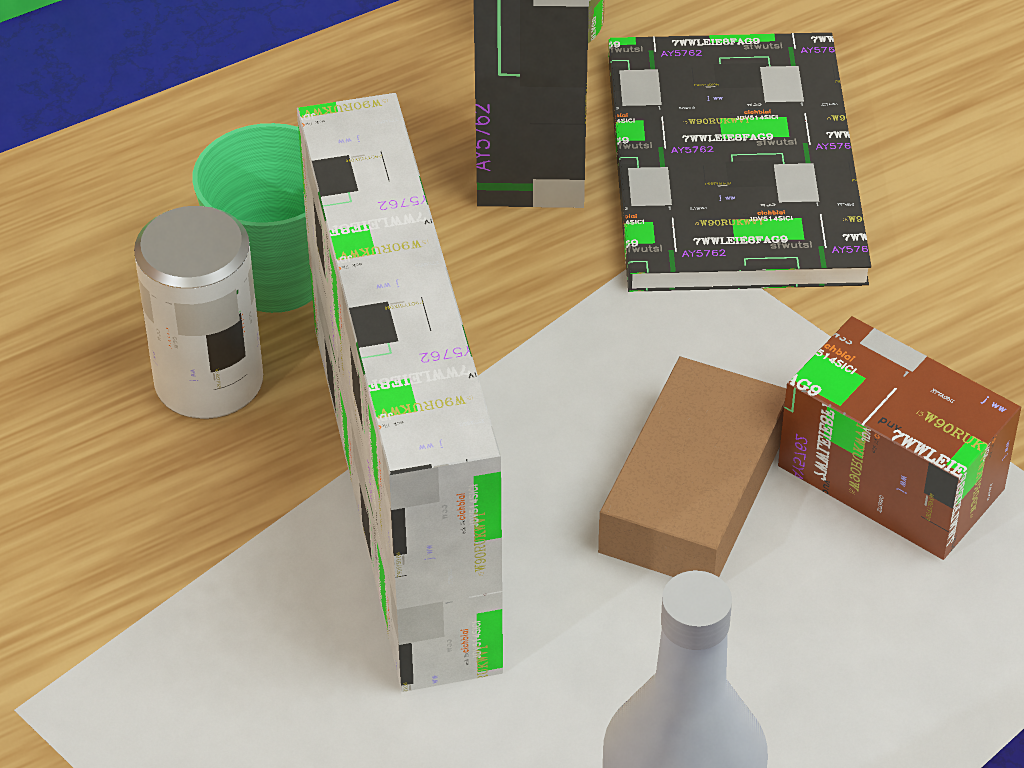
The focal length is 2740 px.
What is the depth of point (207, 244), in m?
1.570
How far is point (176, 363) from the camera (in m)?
1.605
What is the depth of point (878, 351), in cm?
157.7
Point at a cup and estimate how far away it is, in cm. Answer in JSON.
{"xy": [262, 192], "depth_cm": 171.4}
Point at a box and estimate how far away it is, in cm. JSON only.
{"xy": [897, 436], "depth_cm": 153.4}
